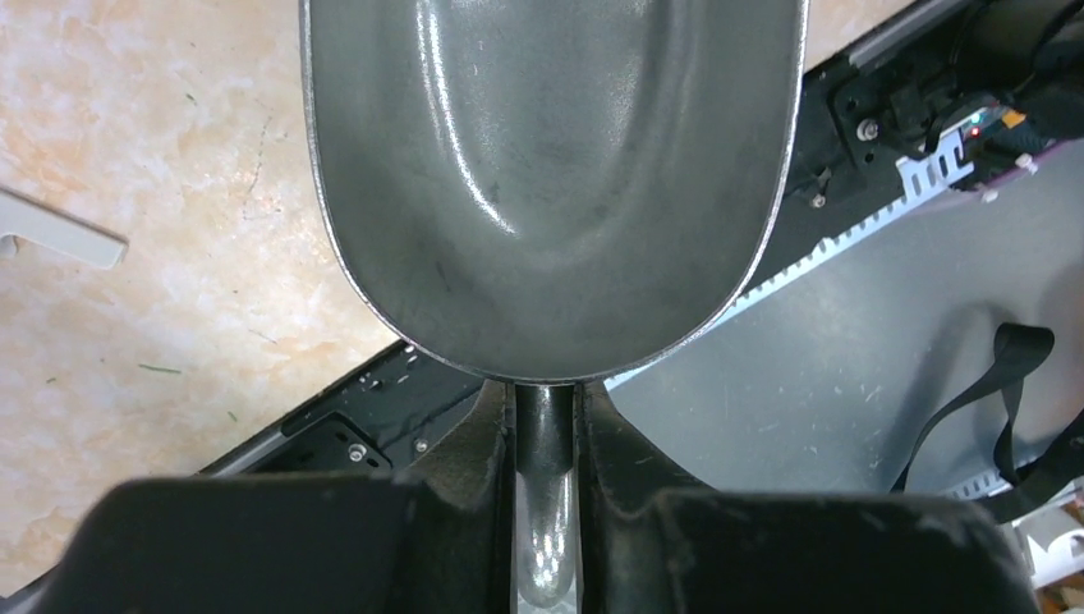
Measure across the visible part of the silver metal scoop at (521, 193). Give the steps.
True size ≈ 9.2 cm
Edge pixels: (318, 193), (780, 193)
Size in the image = 780 - 318 = 462 px
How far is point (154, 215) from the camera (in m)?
0.338
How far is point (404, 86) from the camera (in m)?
0.113
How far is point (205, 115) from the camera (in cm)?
31.5
